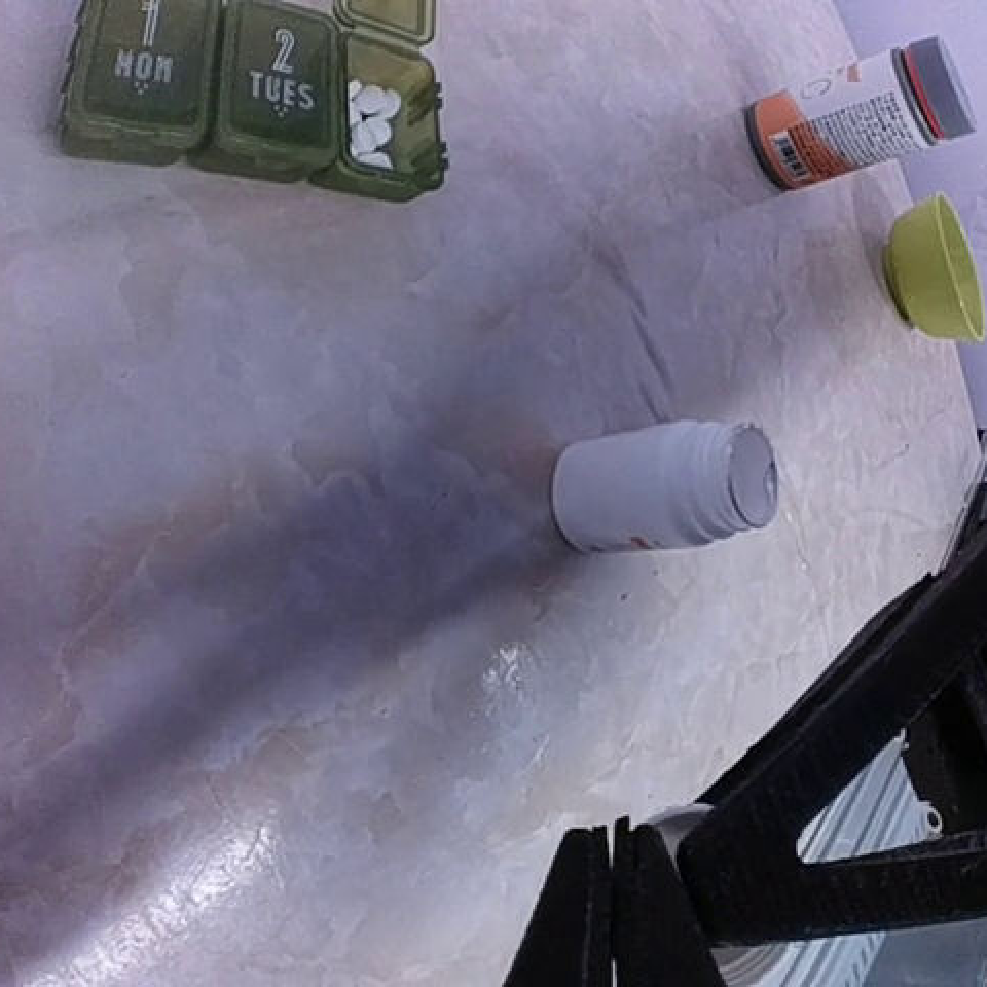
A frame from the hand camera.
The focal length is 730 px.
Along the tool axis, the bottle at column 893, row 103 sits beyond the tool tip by 27 centimetres.
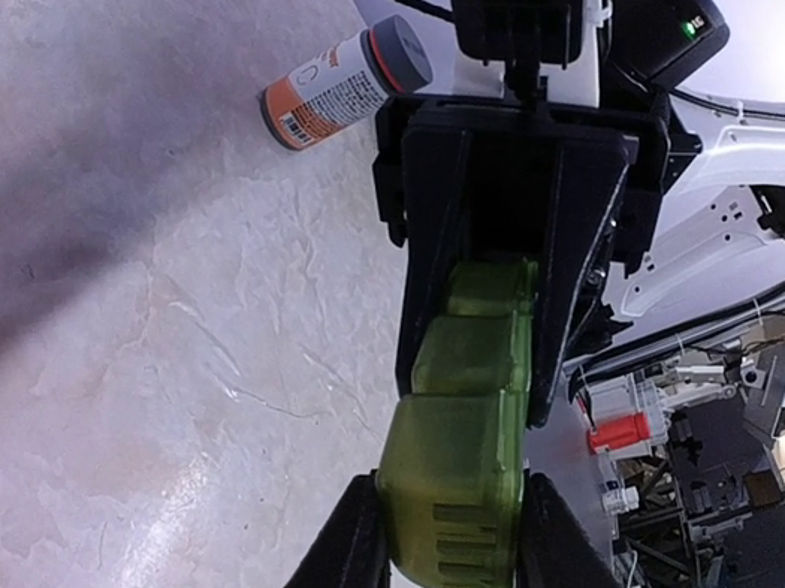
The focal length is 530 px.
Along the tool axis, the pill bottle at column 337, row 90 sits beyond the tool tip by 26 centimetres.
